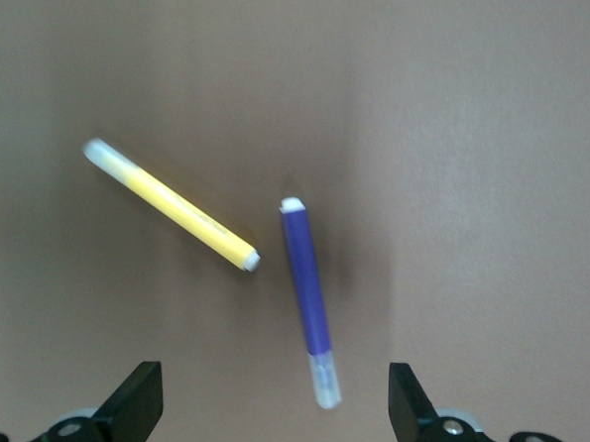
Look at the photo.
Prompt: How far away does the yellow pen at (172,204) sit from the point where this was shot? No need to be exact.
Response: about 10 in

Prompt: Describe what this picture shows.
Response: A yellow marker and a blue-purple marker lie on a plain greyish-brown surface, with the black tips of a gripper visible at the bottom edge.

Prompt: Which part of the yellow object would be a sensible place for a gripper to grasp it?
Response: Around the middle of its barrel

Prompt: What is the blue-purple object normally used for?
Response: Drawing or colouring

